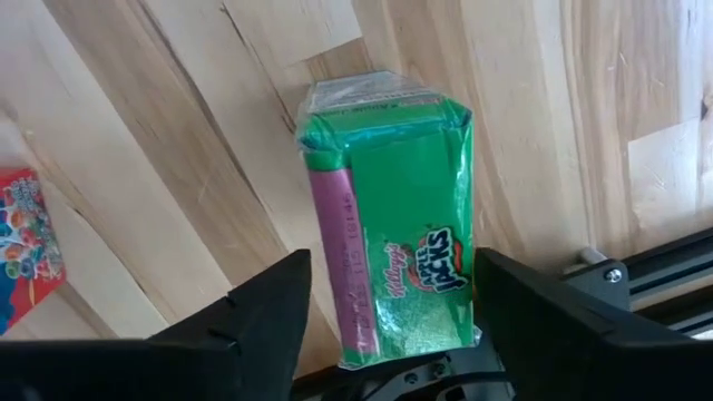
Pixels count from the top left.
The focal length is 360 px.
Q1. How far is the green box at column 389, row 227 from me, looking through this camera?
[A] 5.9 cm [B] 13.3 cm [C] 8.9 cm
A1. [C] 8.9 cm

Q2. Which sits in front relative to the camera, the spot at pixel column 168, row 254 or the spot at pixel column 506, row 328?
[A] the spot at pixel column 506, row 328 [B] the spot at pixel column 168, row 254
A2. [A] the spot at pixel column 506, row 328

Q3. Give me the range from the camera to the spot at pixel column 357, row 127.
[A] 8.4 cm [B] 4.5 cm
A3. [A] 8.4 cm

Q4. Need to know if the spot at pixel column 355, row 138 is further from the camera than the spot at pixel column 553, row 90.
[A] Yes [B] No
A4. [B] No

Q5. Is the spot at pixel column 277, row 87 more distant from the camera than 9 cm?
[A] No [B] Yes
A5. [B] Yes

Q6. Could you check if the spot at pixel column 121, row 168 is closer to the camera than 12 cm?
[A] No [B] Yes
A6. [A] No

